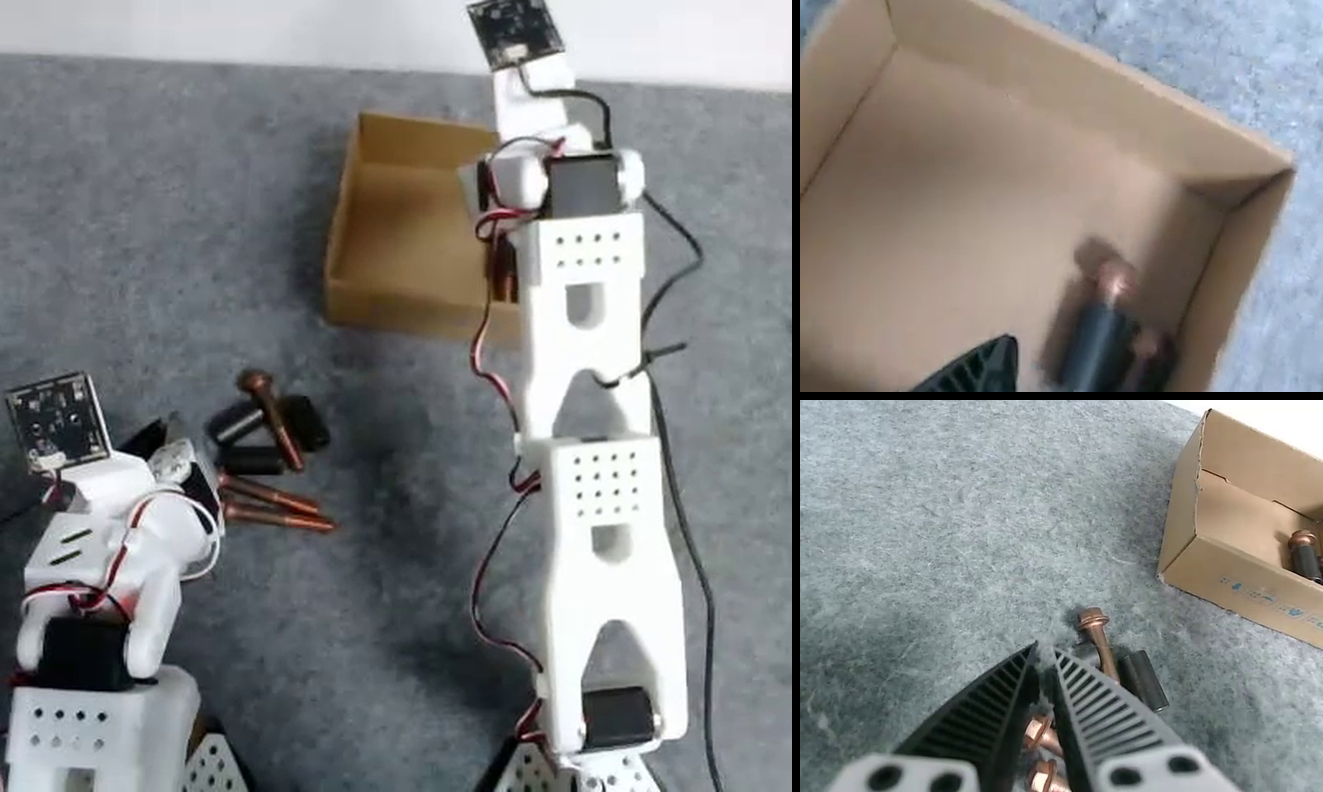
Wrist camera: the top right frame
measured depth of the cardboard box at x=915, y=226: 23 centimetres
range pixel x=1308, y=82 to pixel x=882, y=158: 18 centimetres
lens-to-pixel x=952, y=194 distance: 23 centimetres
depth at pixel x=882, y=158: 23 centimetres
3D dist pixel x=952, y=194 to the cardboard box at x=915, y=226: 2 centimetres
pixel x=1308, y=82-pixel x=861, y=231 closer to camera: pixel x=861, y=231
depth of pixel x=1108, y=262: 23 centimetres
